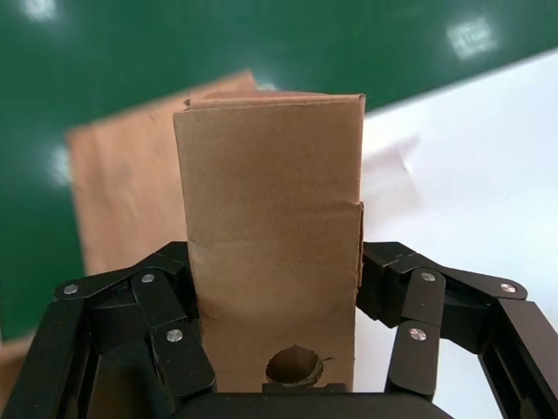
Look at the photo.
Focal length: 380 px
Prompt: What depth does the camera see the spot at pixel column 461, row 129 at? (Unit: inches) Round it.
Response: 21

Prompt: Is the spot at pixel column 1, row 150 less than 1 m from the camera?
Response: Yes.

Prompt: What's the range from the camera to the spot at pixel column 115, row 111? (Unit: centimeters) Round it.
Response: 56

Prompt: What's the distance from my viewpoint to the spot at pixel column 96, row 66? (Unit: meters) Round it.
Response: 0.56

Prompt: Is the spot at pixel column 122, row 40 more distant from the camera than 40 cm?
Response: Yes.

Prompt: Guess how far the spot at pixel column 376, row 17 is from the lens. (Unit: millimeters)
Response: 539

